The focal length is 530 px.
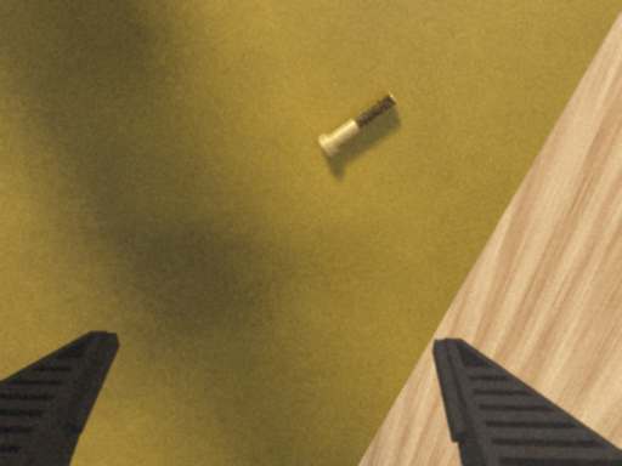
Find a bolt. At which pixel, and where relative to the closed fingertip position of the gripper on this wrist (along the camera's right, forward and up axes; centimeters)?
(354, 125), offset (2.2, 5.1, 5.9)

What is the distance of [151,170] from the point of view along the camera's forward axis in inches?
7.08

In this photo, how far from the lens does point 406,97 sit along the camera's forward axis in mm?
171

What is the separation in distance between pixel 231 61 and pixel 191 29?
0.048 ft

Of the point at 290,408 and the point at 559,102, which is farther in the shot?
the point at 290,408

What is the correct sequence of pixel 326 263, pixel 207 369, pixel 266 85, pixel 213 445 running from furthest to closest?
pixel 213 445 → pixel 207 369 → pixel 326 263 → pixel 266 85

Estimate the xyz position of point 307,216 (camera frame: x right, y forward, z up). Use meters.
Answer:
(-0.001, 0.190, 0.006)

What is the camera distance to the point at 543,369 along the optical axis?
0.230m

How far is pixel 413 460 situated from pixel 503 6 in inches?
8.00

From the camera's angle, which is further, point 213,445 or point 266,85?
point 213,445

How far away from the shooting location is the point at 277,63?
0.541ft

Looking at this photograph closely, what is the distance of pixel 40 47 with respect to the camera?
160 millimetres

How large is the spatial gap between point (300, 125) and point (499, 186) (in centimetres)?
7.4

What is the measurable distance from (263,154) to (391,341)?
9.6 cm

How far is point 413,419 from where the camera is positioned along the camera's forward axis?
0.793ft

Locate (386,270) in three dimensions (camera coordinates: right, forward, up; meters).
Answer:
(0.029, 0.202, -0.014)

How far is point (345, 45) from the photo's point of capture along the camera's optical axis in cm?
16.3

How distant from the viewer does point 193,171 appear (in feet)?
0.593
